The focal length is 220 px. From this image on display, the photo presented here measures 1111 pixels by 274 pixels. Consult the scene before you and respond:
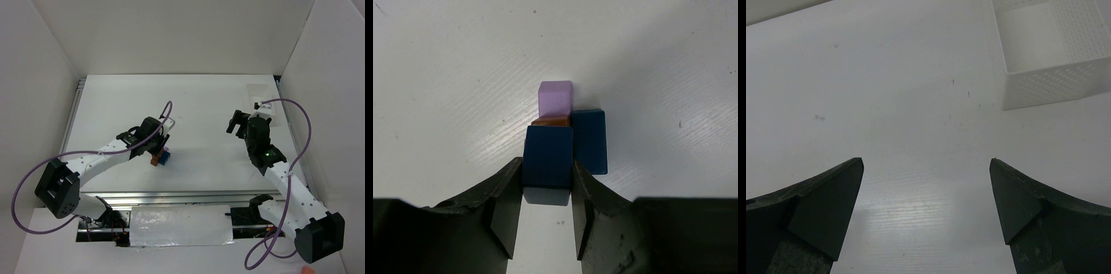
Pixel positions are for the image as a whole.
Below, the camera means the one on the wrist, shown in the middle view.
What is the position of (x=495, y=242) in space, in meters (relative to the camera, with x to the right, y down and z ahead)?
(-0.022, 0.038, 0.082)

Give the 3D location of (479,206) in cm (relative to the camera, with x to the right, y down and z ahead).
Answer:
(-2.3, 2.1, 6.9)

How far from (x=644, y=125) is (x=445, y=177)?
0.227m

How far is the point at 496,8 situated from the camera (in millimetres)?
216

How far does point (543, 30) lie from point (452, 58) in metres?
0.098

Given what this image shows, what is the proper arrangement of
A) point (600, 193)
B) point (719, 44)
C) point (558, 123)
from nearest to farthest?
point (600, 193) → point (558, 123) → point (719, 44)

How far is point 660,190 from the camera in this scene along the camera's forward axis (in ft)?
0.773

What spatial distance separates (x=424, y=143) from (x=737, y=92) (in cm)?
32.7

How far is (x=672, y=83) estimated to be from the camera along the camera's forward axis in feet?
0.700

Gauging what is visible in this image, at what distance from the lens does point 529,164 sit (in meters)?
0.130

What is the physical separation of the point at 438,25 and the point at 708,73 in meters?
0.269

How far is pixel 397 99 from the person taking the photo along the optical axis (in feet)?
0.805

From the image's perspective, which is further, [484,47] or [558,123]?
[484,47]

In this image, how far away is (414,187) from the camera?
26.5 cm

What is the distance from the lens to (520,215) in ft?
0.848

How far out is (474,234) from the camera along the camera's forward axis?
0.200 ft

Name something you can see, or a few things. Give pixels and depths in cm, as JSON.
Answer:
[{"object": "dark blue block", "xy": [547, 159], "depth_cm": 13.1}, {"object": "pale purple block", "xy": [556, 98], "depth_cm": 20.3}, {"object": "brown-orange block", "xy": [551, 120], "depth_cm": 18.1}]

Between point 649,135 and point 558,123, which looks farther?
point 649,135
